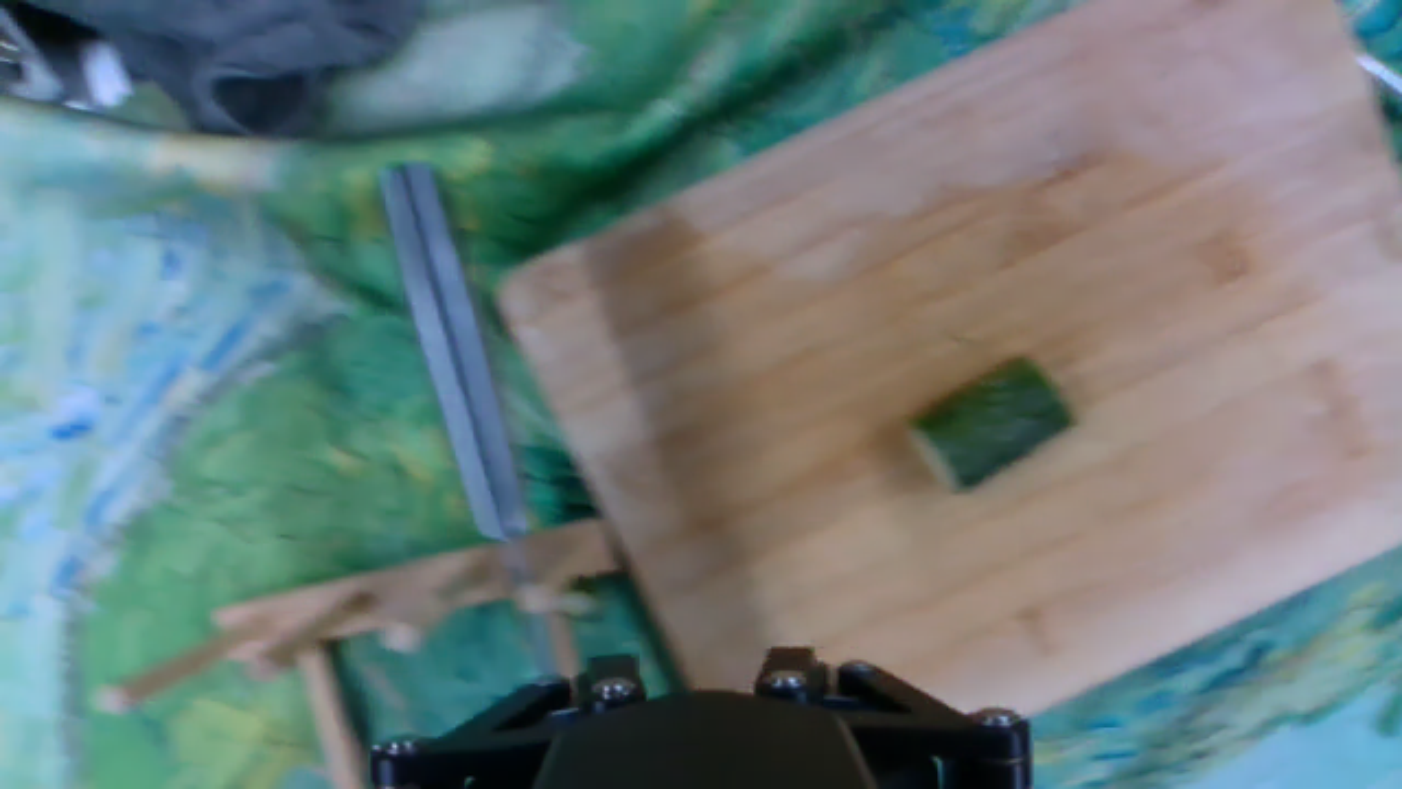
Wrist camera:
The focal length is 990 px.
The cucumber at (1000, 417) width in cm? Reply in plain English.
It measures about 3.3cm.
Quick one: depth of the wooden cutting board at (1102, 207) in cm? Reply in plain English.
Its depth is about 37.6cm.
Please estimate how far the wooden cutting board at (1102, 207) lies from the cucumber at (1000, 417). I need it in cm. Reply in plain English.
~9.1cm
